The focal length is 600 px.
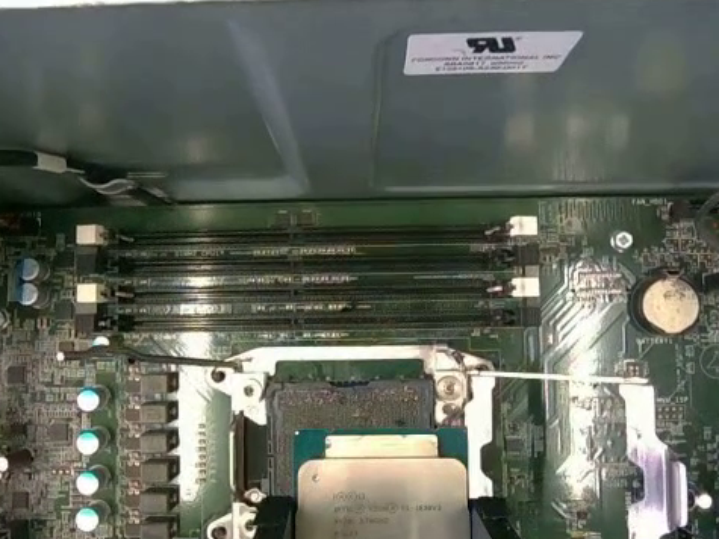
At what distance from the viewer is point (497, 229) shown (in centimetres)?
21.3

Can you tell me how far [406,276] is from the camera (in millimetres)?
216

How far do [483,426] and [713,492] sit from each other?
0.289 feet

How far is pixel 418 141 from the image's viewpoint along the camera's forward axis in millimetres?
163

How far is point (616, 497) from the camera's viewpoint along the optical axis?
21.1cm

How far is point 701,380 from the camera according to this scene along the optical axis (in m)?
0.215

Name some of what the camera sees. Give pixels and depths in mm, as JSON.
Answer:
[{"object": "cpu", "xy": [382, 532], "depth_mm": 147}]

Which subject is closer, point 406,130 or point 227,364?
point 406,130

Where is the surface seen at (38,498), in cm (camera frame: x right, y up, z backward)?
(-11.5, -8.3, -20.9)

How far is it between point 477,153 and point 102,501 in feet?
0.571

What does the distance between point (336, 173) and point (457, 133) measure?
47mm

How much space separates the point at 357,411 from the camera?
0.210 m

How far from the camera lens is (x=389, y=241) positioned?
217mm

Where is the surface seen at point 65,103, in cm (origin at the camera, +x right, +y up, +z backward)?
(-6.5, 3.7, -13.2)

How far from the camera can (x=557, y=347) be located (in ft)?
0.707

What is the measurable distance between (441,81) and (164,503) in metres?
0.167

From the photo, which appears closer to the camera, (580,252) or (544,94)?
(544,94)

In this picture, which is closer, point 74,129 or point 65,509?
point 74,129
